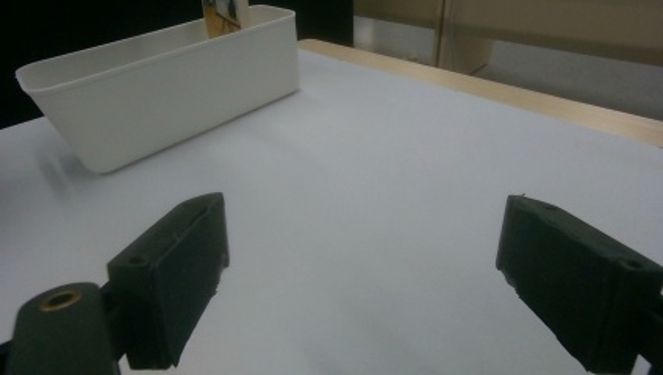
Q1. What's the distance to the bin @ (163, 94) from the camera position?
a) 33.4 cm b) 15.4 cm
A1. a

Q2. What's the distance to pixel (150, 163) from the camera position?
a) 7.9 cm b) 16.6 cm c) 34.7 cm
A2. c

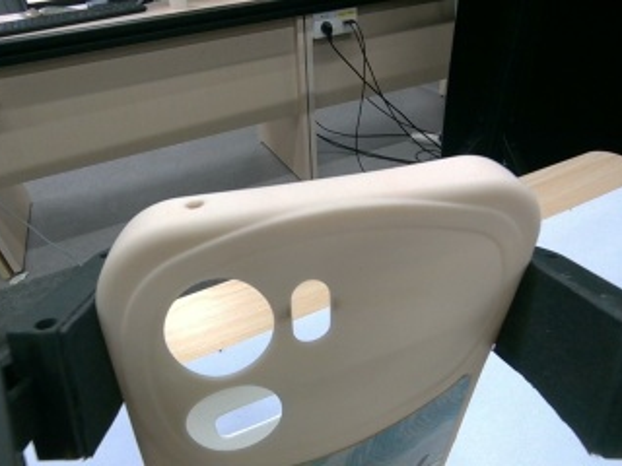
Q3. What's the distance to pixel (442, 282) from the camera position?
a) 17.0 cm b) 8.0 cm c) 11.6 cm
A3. b

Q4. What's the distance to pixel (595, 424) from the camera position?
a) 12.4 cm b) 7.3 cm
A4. b

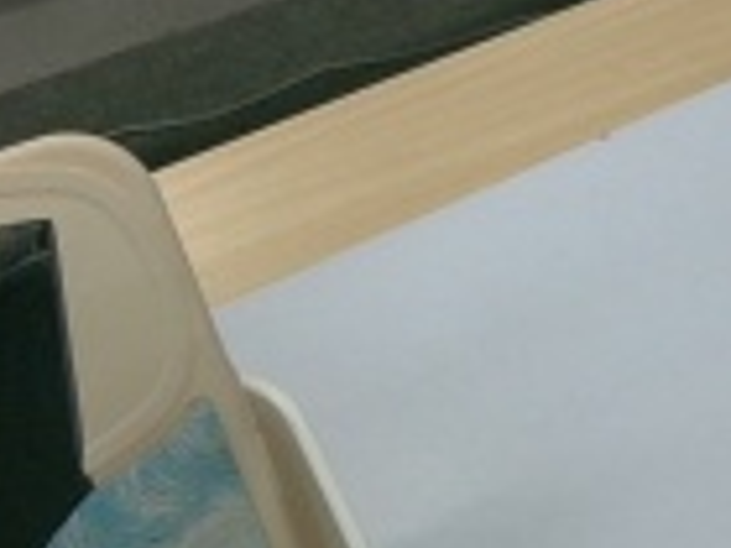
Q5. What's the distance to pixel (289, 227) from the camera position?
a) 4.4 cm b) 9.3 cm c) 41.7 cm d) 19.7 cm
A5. c

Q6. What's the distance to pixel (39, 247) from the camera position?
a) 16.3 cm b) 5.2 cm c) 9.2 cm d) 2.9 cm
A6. c

